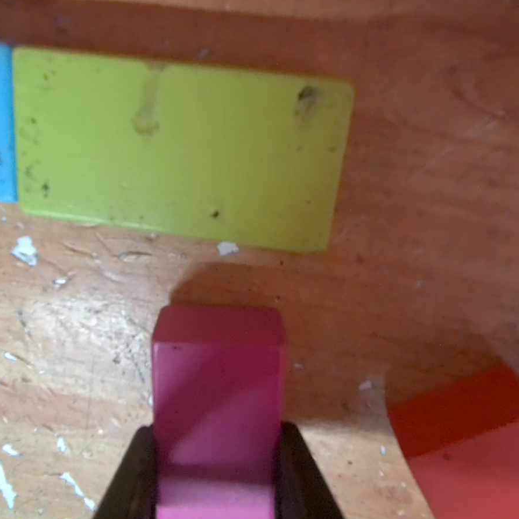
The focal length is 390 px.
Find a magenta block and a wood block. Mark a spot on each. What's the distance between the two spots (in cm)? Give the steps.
Magenta block: pixel (216, 347), depth: about 7.9 cm
Wood block: pixel (480, 442), depth: about 8.1 cm
Gap across the image: about 5.8 cm
Depth gap = 8.1 - 7.9 = 0.2 cm
Straight-line distance = sqrt(gap across the image^2 + depth gap^2) = sqrt(5.8^2 + 0.2^2) = 5.8 cm
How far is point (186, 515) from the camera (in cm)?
9.0
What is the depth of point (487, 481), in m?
0.08
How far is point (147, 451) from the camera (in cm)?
8.4
